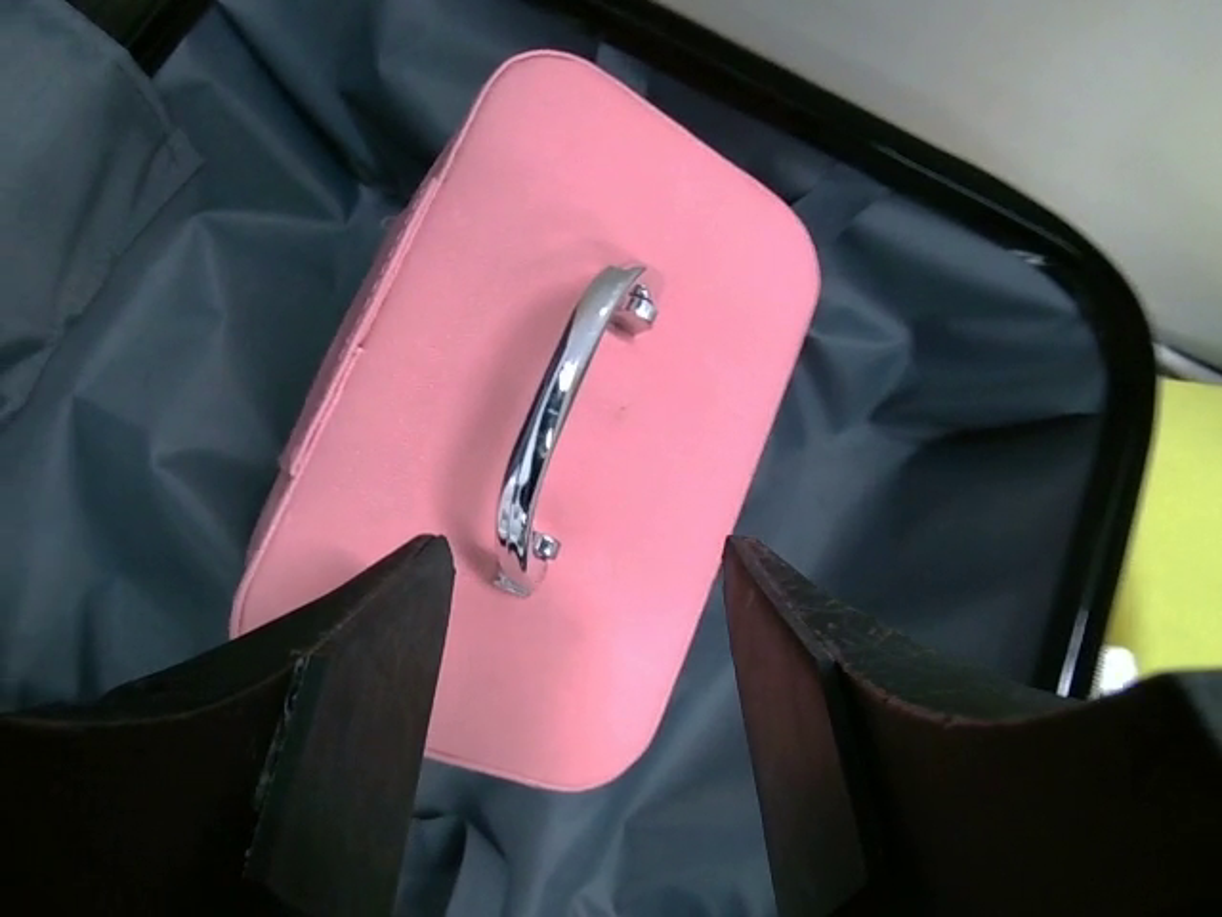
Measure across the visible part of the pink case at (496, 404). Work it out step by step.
Real size: about 12.4 cm
Edge pixels: (336, 340), (741, 502)
Size in the image = sqrt((741 - 336)^2 + (502 - 340)^2) = 436 px
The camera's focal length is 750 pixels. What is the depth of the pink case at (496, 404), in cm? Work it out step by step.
Depth = focal length * real size / size in the image = 750 * 12.4 / 436 = 21.3 cm
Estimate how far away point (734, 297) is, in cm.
22.8
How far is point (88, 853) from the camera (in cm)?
5.2
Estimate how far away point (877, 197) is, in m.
0.308
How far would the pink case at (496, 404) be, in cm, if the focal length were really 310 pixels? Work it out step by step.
Depth = focal length * real size / size in the image = 310 * 12.4 / 436 = 8.8 cm
